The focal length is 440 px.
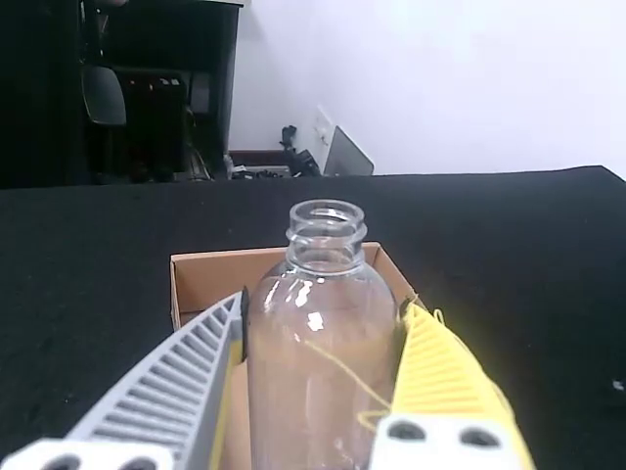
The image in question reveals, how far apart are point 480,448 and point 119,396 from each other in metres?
0.067

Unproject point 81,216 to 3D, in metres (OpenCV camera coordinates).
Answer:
(-0.199, -0.011, 0.404)

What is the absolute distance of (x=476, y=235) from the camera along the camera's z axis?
19.21 inches

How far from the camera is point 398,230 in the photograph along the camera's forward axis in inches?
18.52

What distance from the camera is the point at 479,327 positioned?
371mm

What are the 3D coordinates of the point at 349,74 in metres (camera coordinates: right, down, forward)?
(0.129, -0.411, 1.193)

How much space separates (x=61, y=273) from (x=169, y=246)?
8.6 centimetres

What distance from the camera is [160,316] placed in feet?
1.063

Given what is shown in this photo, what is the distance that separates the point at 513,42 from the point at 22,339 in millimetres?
783

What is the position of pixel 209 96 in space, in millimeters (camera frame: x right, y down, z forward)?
(-300, -432, 1458)

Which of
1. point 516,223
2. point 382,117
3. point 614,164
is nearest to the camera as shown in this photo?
point 516,223

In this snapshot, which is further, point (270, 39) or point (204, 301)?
point (270, 39)

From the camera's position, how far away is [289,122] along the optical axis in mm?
1528

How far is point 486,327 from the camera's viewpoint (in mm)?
372

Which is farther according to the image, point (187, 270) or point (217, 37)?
point (217, 37)

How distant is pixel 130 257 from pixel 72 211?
0.086 m

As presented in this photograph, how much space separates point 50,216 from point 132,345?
0.171 metres

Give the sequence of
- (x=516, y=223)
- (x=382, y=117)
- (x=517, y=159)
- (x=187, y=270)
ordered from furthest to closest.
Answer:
1. (x=382, y=117)
2. (x=517, y=159)
3. (x=516, y=223)
4. (x=187, y=270)

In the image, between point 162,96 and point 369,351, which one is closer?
point 369,351

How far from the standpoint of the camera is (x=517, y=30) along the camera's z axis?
71.8cm

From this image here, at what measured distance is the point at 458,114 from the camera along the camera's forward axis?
85.8cm

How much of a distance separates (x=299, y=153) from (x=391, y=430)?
1.488 metres

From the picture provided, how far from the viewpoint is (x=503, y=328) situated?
374mm
